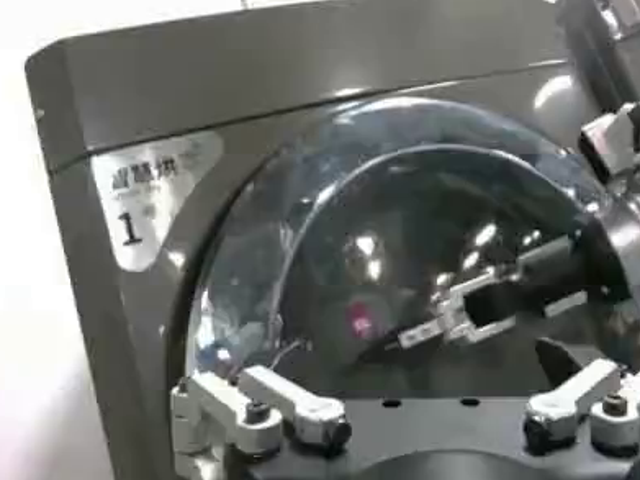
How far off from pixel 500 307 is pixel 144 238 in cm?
33.9

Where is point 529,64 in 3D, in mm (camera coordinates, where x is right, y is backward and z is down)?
(286, -696, -239)

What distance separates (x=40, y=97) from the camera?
22.78 inches

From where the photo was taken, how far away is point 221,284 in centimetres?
52.0

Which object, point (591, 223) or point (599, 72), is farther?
point (599, 72)

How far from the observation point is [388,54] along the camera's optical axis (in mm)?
645

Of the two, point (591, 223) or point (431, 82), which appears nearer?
point (591, 223)

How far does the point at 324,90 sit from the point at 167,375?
338mm

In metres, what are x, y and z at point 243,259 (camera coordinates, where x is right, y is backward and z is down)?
(-0.070, -0.529, 0.018)

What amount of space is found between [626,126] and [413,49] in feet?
1.217

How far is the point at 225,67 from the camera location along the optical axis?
596 millimetres

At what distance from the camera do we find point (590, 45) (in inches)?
29.60

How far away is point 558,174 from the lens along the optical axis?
581mm

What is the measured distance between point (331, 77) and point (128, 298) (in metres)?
0.318

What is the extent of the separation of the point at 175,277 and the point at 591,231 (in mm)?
368

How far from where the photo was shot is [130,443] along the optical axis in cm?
49.7

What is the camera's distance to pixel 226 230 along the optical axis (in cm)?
53.4

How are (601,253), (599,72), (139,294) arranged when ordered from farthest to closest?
(599,72)
(139,294)
(601,253)

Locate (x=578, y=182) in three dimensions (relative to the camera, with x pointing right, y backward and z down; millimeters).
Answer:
(293, -575, -65)

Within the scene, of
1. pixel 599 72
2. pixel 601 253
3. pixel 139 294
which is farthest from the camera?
pixel 599 72

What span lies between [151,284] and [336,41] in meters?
0.342

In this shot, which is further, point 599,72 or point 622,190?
point 599,72

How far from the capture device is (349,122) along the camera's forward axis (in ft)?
1.867
